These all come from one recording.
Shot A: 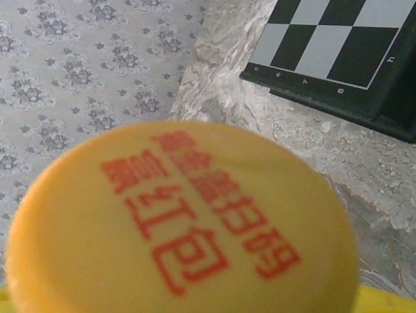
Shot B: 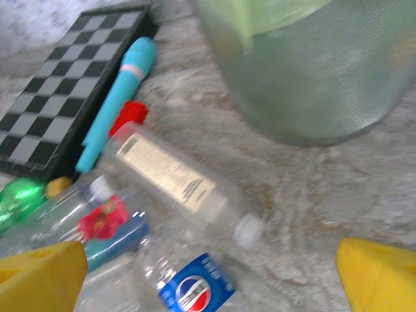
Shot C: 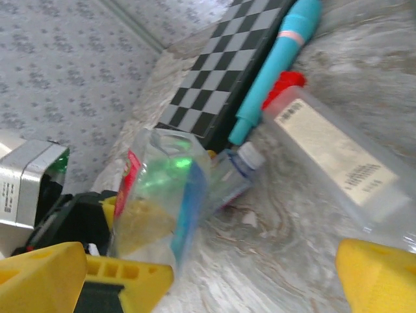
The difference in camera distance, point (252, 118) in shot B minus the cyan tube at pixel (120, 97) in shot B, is -8.9 cm.
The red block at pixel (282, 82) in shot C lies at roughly 34.4 cm from the camera.
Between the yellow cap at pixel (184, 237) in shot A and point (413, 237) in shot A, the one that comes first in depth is the yellow cap at pixel (184, 237) in shot A.
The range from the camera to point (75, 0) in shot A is 58.8 cm.
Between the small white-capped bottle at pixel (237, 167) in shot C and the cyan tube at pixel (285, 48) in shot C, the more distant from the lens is the cyan tube.
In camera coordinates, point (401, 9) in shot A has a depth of 24.1 cm.
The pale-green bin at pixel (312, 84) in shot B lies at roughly 19.4 cm from the camera.
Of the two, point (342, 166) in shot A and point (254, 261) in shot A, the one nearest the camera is point (254, 261) in shot A.
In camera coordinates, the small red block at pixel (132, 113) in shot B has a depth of 36.9 cm.
